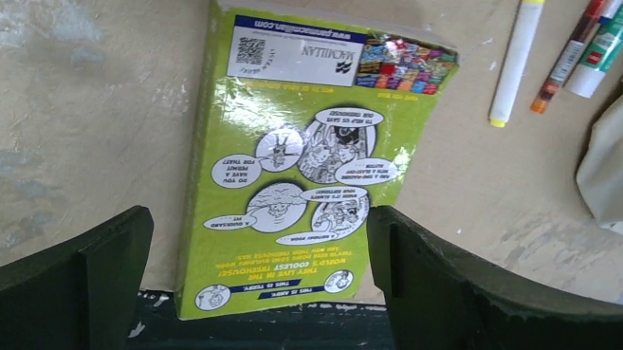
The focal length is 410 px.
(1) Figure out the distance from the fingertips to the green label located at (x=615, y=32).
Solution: Around 12.2 in.
